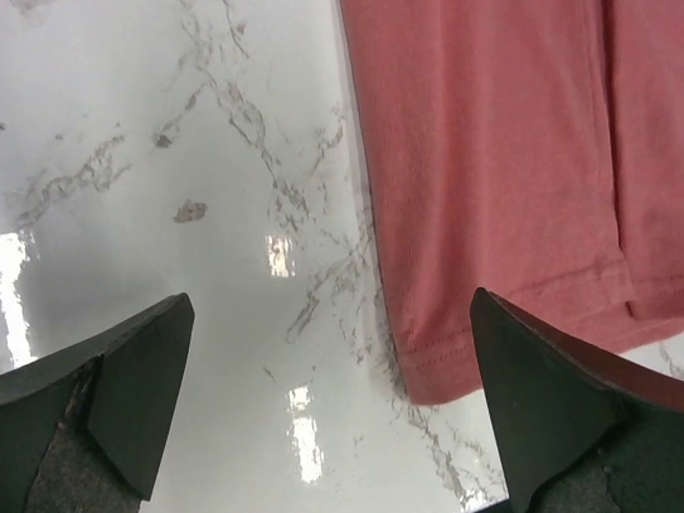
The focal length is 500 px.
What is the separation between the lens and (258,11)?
0.169m

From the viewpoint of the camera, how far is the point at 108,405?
9.5 cm

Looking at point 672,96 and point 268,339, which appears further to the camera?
point 672,96

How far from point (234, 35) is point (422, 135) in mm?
75

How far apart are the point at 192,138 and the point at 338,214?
2.28 inches

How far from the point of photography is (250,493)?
6.82 inches

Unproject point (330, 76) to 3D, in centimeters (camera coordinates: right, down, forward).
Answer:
(-0.4, -6.6, 18.0)

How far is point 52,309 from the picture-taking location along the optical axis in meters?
0.147

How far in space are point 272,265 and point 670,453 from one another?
131 millimetres

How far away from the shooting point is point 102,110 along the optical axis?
15.1cm

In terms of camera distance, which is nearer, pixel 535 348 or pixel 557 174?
pixel 535 348

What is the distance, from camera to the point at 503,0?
209 mm

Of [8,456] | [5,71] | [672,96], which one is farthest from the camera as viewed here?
[672,96]

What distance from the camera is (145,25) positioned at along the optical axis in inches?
6.09

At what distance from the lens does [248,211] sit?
17.0cm

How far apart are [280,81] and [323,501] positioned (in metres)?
0.154

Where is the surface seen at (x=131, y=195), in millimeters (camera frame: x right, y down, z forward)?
(-67, -19, 155)

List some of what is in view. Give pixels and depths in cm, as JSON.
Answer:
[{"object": "hem", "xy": [512, 314], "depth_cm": 12.0}]
